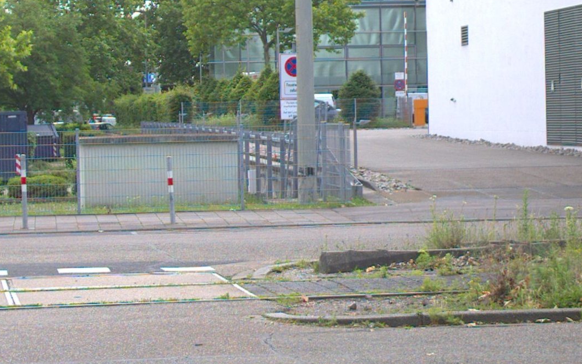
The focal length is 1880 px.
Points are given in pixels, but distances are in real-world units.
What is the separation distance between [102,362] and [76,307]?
3821mm

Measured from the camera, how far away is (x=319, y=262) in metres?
18.9

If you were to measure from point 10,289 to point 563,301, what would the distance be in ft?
17.8

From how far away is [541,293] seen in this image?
47.5 ft

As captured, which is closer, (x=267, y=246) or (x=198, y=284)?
(x=198, y=284)

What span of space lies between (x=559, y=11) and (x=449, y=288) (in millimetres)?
32430

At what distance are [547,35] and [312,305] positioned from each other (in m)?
34.1

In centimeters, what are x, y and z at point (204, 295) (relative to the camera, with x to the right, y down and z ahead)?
(-73, 96, 1604)

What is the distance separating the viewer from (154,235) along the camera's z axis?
2438 cm

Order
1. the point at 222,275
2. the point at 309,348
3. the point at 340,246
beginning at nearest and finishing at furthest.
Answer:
the point at 309,348 → the point at 222,275 → the point at 340,246

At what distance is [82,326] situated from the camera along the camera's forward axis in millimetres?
13886

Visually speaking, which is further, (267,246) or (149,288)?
(267,246)

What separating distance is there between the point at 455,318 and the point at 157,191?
2137 centimetres

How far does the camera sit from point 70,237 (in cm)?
2420

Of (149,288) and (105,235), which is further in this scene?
(105,235)

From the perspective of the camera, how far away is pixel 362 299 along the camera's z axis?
51.0ft

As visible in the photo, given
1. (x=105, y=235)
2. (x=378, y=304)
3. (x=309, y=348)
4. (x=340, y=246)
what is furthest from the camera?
(x=105, y=235)

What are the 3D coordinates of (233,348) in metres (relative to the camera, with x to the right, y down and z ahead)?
(-0.37, 1.05, 12.06)

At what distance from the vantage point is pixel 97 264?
1953cm

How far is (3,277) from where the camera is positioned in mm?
18078

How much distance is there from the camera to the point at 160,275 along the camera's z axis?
17959mm

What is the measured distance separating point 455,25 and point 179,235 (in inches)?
1404

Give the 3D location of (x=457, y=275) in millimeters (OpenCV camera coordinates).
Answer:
(1509, 844, 17153)
